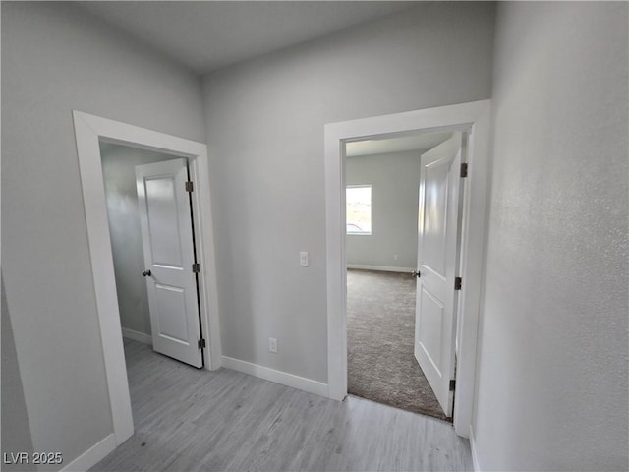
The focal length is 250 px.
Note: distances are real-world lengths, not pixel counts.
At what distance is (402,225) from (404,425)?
15.0 feet

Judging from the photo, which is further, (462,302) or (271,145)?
(271,145)

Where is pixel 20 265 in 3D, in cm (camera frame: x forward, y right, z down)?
(127, -147, 15)

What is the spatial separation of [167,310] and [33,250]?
4.75 ft

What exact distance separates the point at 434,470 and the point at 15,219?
104 inches

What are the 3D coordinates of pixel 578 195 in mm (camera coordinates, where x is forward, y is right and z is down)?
(605, 630, -97)

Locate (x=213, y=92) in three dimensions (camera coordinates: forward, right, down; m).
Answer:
(2.22, -0.88, -1.25)

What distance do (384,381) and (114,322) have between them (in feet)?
7.08

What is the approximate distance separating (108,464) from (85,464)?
0.38 feet

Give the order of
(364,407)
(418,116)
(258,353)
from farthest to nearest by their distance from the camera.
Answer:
(258,353) > (364,407) > (418,116)

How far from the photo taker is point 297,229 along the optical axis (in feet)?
6.69

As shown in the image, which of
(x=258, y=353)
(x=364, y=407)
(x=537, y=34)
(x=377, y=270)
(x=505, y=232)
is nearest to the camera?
(x=537, y=34)

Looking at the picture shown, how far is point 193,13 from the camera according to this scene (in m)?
1.53

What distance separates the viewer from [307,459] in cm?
157

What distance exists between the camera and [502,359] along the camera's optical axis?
1.09 m

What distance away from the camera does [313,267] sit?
79.7 inches

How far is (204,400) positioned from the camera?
208 cm

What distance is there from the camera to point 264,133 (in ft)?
6.75

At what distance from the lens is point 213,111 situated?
88.1 inches

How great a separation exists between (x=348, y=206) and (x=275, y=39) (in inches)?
185

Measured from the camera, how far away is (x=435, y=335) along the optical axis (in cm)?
203

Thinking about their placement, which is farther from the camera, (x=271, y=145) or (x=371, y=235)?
(x=371, y=235)
